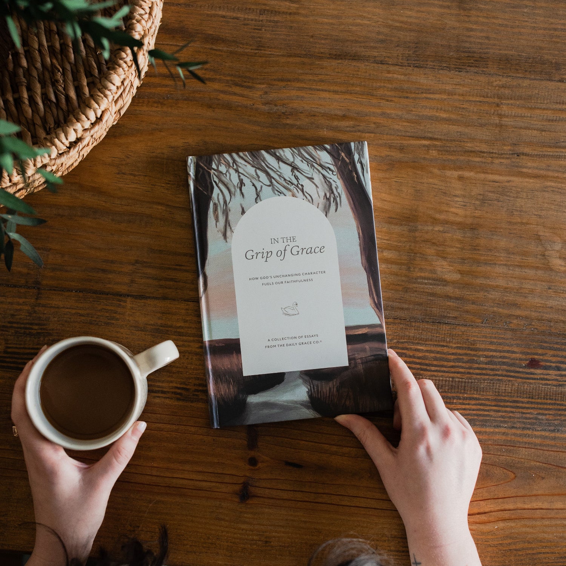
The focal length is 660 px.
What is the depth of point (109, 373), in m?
0.52
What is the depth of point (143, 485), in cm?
54.2
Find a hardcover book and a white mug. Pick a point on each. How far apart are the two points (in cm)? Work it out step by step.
Hardcover book: pixel (289, 285), depth ≈ 54.1 cm
White mug: pixel (137, 376), depth ≈ 49.8 cm
Gap across the image ≈ 13.4 cm
Depth gap = 54.1 − 49.8 = 4.3 cm
Total distance = √(gap across the image² + depth gap²) = √(13.4² + 4.3²) = 14.1 cm
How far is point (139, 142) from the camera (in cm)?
55.1
